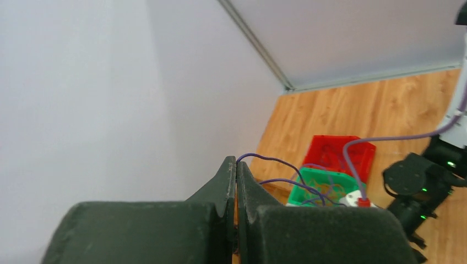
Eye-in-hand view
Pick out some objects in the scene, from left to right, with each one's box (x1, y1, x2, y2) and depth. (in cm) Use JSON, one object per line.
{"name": "green plastic bin", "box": [287, 168, 359, 207], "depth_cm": 72.3}
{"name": "red plastic bin", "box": [303, 135, 376, 183], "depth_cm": 79.8}

